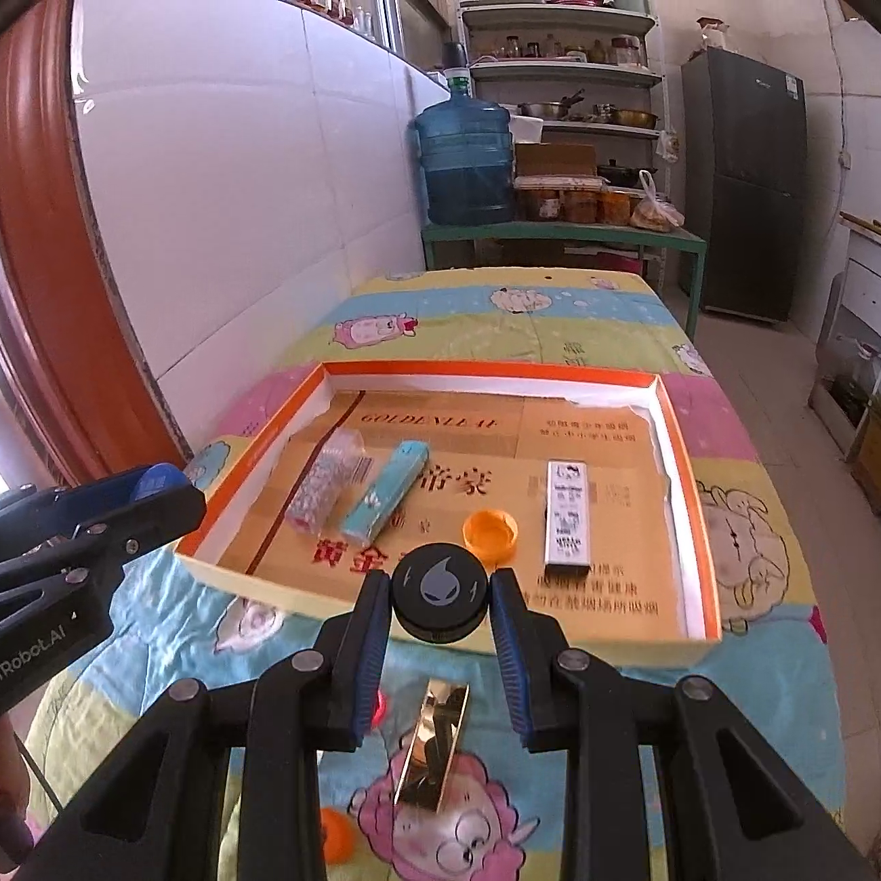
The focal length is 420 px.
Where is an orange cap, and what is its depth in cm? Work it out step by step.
Position in the image: (491, 533)
Endpoints: (473, 513), (512, 559)
Span in pixels = √((512 - 473)² + (559 - 513)²) = 60 px
Physical span ≈ 3.5 cm
Depth = focal length × physical span / span in pixels = 420 × 3.5 / 60 = 24.5 cm
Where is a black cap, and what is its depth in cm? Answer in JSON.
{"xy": [440, 597], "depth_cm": 11.6}
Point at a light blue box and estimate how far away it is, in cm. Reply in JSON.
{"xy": [385, 501], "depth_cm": 25.2}
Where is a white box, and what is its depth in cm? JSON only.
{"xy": [567, 516], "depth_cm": 22.9}
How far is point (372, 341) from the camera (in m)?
0.472
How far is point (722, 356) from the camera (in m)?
1.398
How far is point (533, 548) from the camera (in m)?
0.230
